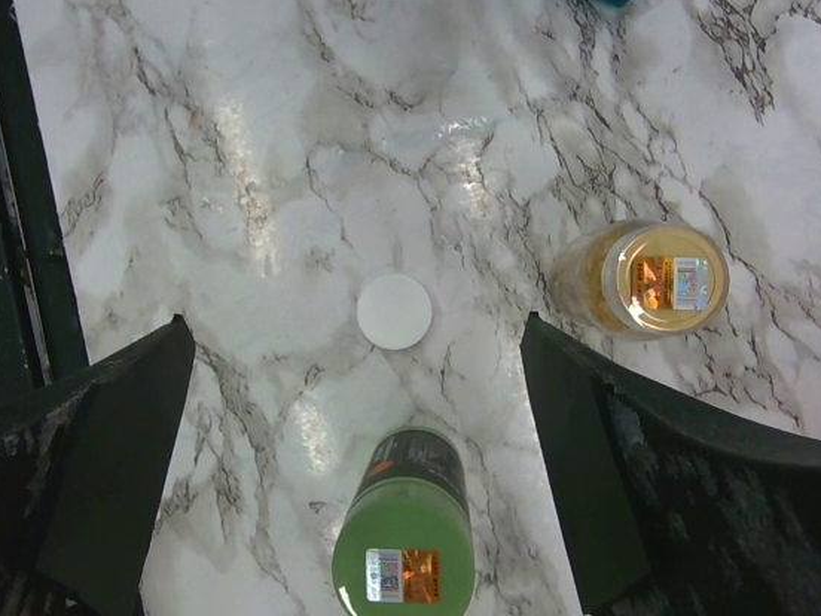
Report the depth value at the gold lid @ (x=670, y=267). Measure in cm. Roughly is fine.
Roughly 20 centimeters
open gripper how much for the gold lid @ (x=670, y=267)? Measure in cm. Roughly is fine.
Roughly 4 centimeters
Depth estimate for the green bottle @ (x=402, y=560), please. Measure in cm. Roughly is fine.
Roughly 20 centimeters
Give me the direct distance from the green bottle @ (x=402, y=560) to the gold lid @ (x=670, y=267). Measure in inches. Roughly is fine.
Roughly 5 inches
